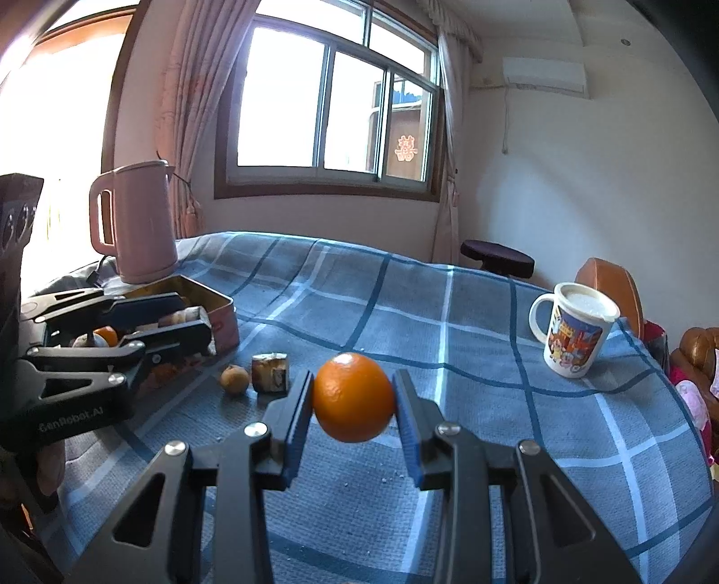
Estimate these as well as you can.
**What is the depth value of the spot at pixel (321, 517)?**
Estimated at 128 millimeters.

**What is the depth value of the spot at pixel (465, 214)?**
Estimated at 2383 millimeters.

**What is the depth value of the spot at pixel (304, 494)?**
Estimated at 142 millimeters.

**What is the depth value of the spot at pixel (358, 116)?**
Estimated at 1513 millimeters.

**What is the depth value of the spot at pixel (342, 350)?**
Estimated at 293 millimeters.

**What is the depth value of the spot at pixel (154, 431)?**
Estimated at 157 millimeters.

